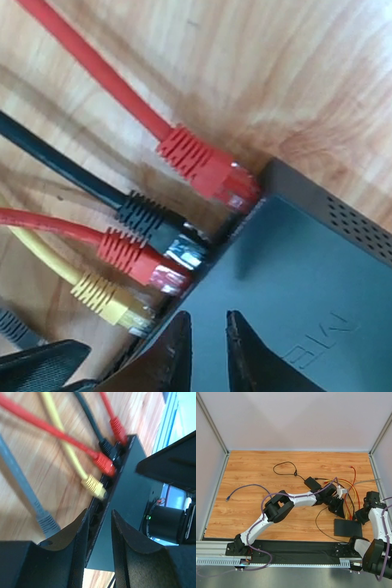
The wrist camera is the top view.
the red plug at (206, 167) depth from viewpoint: 141 mm
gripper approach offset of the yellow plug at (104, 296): 25 mm
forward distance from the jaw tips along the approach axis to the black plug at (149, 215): 31 mm
